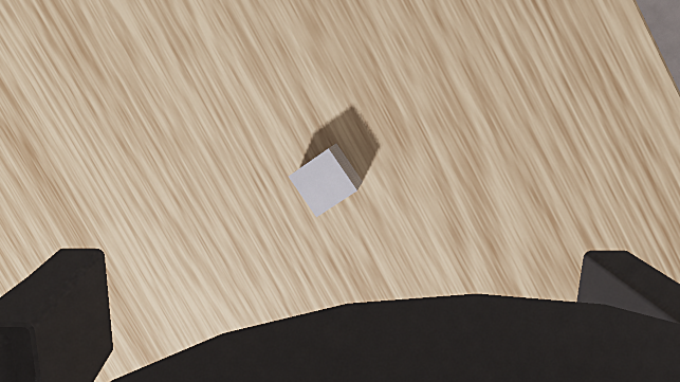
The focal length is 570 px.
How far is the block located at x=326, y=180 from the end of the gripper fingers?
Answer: It's 0.268 m.
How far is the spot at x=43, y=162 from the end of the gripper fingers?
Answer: It's 0.412 m.
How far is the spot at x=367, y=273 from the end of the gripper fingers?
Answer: It's 0.312 m.
